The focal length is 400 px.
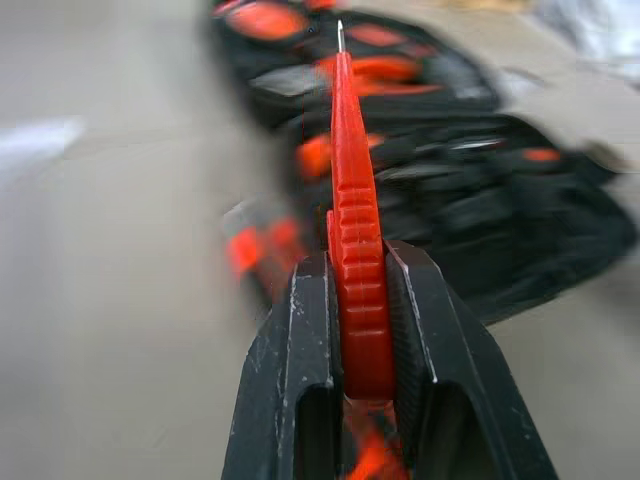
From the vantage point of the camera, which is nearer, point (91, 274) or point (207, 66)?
point (91, 274)

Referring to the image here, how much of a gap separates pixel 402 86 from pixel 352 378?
0.269m

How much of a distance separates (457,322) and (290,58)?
237 mm

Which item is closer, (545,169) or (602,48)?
(545,169)

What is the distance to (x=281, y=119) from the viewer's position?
0.762 feet

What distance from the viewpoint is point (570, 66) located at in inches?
22.15

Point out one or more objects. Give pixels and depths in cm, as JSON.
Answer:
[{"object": "orange handle", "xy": [356, 250], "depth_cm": 8.5}]

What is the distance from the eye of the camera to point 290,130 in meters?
0.225

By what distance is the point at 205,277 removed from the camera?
0.535 feet

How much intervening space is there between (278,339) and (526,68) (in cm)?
54.3

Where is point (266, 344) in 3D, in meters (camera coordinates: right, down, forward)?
(-0.009, 0.017, 0.064)

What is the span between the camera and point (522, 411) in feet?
0.183

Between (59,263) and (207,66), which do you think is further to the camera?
(207,66)

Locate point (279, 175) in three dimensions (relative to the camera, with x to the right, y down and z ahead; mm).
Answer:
(-22, -35, 213)

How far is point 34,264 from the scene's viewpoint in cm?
14.5

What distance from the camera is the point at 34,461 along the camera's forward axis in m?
0.110

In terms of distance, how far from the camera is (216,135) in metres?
0.218

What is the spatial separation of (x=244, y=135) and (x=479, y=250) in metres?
0.149
